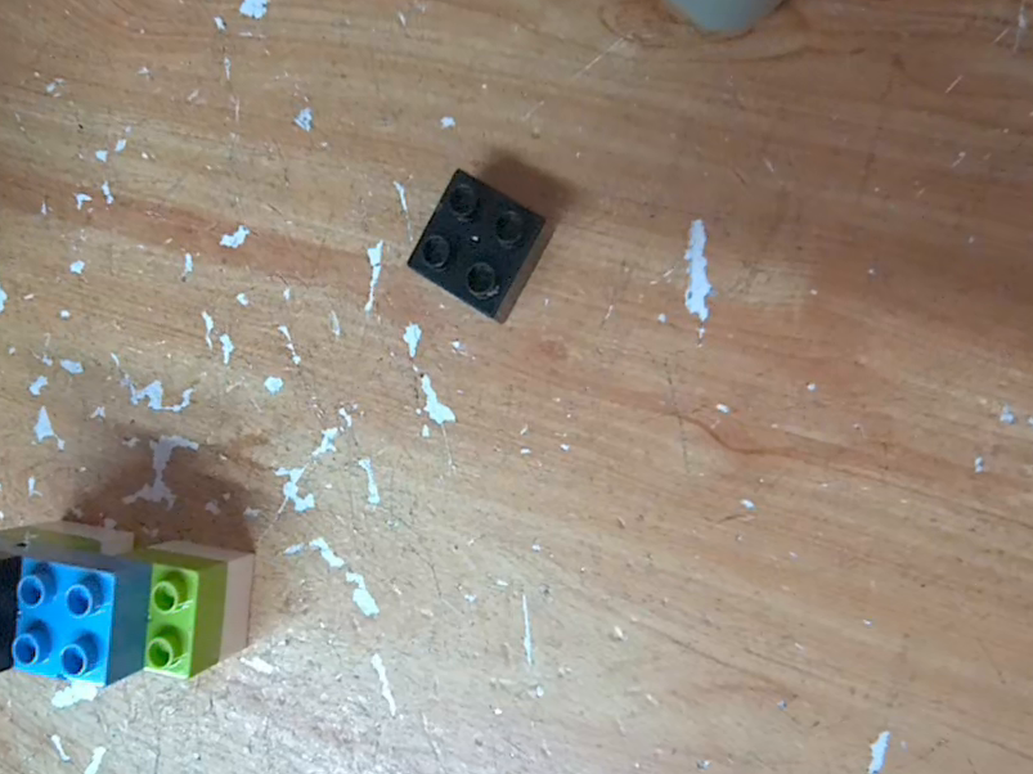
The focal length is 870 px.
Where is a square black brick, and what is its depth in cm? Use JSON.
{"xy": [480, 244], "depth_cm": 25.9}
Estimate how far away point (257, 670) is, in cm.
30.0
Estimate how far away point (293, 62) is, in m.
0.297
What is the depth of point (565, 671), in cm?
27.2
